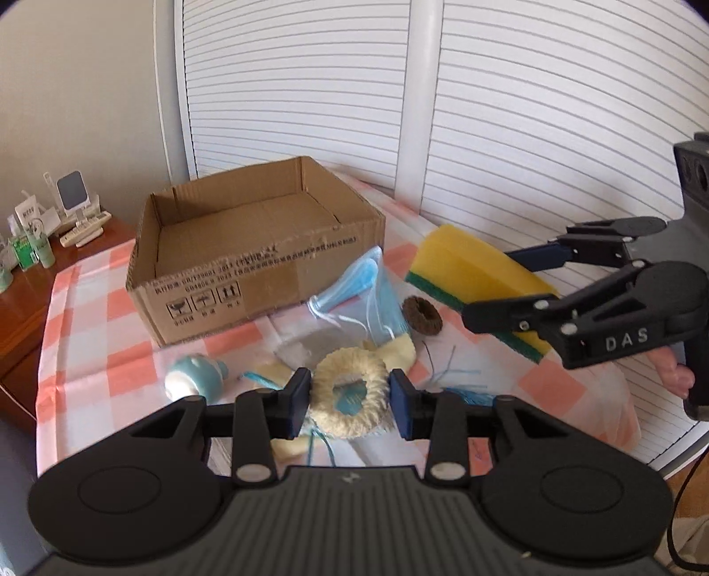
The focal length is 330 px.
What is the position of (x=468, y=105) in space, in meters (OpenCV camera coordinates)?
(0.168, -0.275, 0.395)

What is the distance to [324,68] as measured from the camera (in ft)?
1.686

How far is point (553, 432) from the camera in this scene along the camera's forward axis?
7.2 cm

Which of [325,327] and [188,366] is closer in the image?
[188,366]

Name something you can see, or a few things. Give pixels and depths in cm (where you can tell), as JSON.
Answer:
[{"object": "cream woolly ring", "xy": [349, 398]}, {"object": "blue face mask", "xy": [368, 292], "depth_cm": 32.0}, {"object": "cream cloth", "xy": [398, 350], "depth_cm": 27.4}, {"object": "open cardboard box", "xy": [253, 248]}, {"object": "brown hair ring", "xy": [420, 314]}, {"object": "light blue round toy", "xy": [195, 376], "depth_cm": 22.0}]

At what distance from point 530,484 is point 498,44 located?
0.486 meters

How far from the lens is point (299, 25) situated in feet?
1.565

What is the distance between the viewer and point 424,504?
0.167 ft

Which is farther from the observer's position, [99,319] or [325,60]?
[325,60]

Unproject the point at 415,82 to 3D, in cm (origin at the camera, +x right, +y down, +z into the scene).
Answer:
(9.5, -32.1, 41.1)

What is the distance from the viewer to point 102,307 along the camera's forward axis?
32.4cm

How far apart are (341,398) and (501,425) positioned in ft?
0.275

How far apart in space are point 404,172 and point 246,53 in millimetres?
486

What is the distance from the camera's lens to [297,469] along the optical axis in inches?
2.38

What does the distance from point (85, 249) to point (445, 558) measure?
2.485ft

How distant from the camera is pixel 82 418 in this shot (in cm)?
21.4

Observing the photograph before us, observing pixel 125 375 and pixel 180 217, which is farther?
pixel 180 217

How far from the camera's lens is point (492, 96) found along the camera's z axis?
366mm
